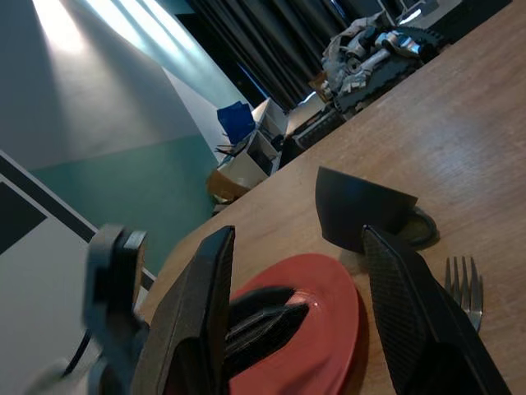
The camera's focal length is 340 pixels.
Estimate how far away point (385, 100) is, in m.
0.562
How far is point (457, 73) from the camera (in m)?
0.453
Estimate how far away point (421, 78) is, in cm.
52.4
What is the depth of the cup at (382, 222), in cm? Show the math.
Actual span: about 10.2 cm
Edges: (315, 202), (434, 238)
Span in the image = sqrt((434 - 315)^2 + (238 - 202)^2) = 124 px
Distance = focal length * actual span / span in the image = 340 * 10.2 / 124 = 28.0 cm
